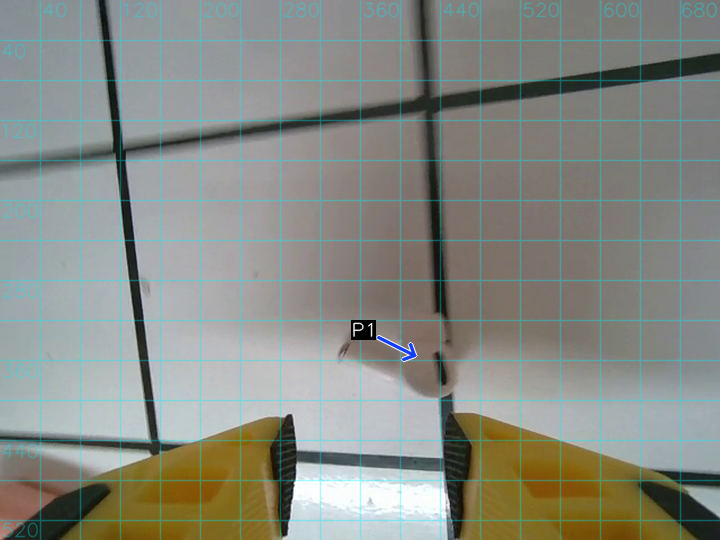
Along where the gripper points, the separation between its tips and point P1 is 3 cm.
